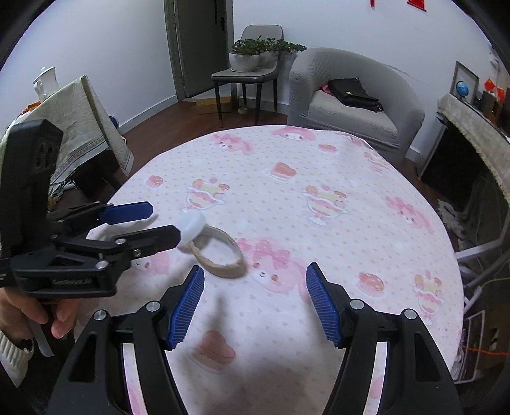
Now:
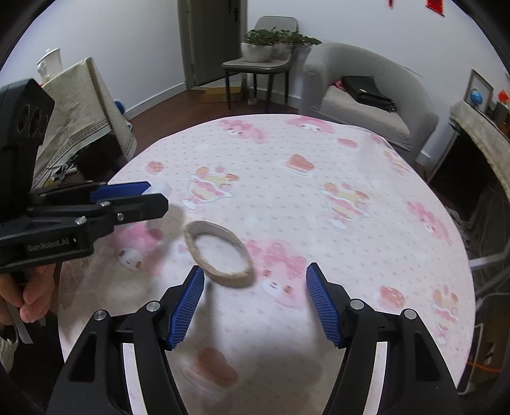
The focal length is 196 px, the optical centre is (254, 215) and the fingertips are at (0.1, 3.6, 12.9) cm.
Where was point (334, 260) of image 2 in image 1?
[315, 252]
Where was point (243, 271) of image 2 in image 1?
[236, 263]
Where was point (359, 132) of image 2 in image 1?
[339, 136]
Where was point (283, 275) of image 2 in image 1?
[270, 266]
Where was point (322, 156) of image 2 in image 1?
[303, 162]
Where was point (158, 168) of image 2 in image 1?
[158, 182]
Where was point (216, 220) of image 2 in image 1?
[212, 224]
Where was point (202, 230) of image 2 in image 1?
[200, 233]
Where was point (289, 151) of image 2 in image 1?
[274, 160]
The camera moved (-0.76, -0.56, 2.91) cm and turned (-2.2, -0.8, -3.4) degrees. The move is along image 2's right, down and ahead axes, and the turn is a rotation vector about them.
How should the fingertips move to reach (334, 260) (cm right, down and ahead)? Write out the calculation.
Same point in image 1: (315, 252)
Lens distortion: too large to triangulate
Estimated depth: about 14.5 cm
Right of the camera: about 6.4 cm
Down from the camera: about 3.6 cm
Offset = (right, down, depth) - fingertips = (6.4, 3.6, 14.5) - (0.1, 3.6, 12.9) = (6.3, 0.0, 1.6) cm
Between the fingers? no
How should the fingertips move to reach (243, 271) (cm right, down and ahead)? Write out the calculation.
Same point in image 1: (236, 263)
Lens distortion: small
With the camera's turn undone = (236, 263) rotated by (2.2, 0.8, 3.4) degrees = (236, 254)
Parallax in y = 254 - 271 = -17 px
Pixels from centre = 254 - 215 = 39 px
Depth = (focal length * move down - pixels from centre * move ahead) / parallax = (196 * (-0.56) - 39 * 2.91) / (-17) = (-109.76 - 113.49) / (-17) = -223.25 / (-17) = 13.1 cm
Right of the camera: about -0.8 cm
Down from the camera: about 3.9 cm
Offset = (right, down, depth) - fingertips = (-0.8, 3.9, 13.1) - (0.1, 3.6, 12.9) = (-0.9, 0.3, 0.2) cm
Between the fingers? yes
